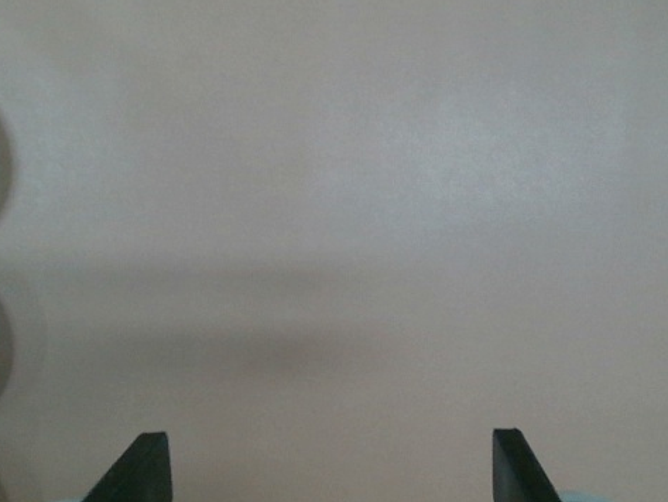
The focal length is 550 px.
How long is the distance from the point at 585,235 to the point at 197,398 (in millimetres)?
457

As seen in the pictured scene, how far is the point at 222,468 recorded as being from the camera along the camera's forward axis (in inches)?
24.40

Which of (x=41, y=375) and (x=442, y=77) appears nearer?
(x=442, y=77)

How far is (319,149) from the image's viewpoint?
1.908 feet

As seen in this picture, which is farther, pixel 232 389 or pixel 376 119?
pixel 232 389

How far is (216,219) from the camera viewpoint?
597 millimetres

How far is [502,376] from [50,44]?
604 millimetres

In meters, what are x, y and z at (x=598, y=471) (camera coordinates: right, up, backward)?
(0.290, -0.242, -0.584)

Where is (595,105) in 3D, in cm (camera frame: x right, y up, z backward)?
(27.5, 15.3, -55.3)

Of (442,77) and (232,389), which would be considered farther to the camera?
(232,389)

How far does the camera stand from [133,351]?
2.025 feet

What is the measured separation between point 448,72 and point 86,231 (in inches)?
16.73

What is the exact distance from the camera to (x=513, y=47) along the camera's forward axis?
1.821ft

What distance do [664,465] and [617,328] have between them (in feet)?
0.532

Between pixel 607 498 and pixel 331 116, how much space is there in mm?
515

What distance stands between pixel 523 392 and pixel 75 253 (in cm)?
51.1

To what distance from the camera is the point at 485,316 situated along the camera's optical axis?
0.581m

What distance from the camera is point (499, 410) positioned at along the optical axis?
58.8 centimetres

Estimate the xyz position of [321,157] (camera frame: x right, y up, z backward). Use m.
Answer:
(-0.013, 0.099, -0.582)

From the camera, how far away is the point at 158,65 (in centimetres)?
58.9

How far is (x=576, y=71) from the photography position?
551mm
